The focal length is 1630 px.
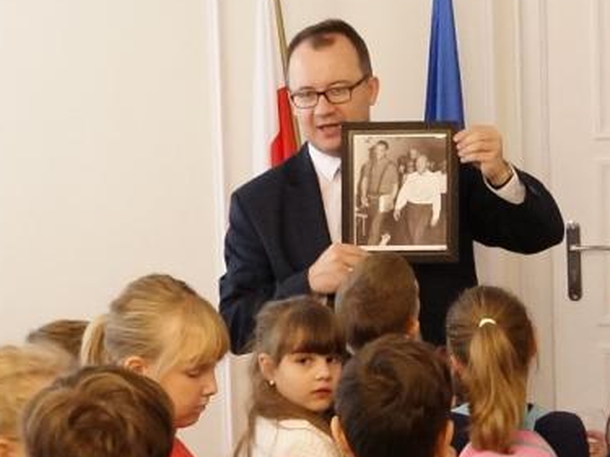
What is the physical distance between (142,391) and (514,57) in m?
4.25

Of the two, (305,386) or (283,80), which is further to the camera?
(283,80)

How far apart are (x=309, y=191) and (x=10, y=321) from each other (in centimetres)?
215

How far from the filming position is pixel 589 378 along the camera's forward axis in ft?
20.5

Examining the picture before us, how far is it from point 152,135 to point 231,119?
12.5 inches

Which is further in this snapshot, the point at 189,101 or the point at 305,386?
the point at 189,101

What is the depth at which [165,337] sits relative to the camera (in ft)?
10.3

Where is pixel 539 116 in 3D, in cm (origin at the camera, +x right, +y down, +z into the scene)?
(89, -43, 624)

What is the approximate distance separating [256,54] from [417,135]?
1.95 m

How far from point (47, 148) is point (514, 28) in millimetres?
1858

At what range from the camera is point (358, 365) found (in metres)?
2.70

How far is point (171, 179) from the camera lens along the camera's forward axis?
6316mm

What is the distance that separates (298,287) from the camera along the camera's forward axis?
167 inches

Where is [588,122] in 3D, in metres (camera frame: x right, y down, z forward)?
(1.08, -0.40, 6.25)

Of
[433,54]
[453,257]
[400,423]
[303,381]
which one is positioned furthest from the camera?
[433,54]

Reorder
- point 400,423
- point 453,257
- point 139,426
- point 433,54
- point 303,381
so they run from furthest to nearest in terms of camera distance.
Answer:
point 433,54
point 453,257
point 303,381
point 400,423
point 139,426

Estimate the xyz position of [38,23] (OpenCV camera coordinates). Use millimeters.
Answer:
(-1034, -794, 6319)

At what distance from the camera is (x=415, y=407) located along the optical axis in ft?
8.63

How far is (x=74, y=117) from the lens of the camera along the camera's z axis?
632 centimetres

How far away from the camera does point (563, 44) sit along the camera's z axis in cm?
626

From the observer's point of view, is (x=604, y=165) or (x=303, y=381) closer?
(x=303, y=381)

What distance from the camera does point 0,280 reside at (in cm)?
632

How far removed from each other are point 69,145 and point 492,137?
2495 mm
